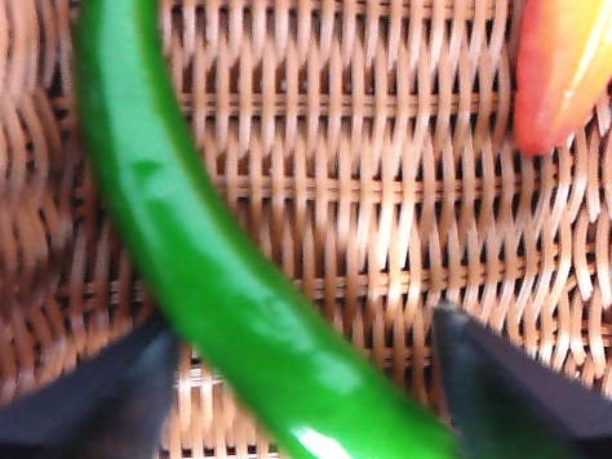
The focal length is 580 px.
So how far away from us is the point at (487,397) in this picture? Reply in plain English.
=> 91 mm, roughly.
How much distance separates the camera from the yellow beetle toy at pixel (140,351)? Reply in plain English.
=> I can't tell, because I don't see any yellow beetle toy.
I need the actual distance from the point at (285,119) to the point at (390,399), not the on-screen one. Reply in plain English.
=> ~68 mm
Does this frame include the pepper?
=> Yep
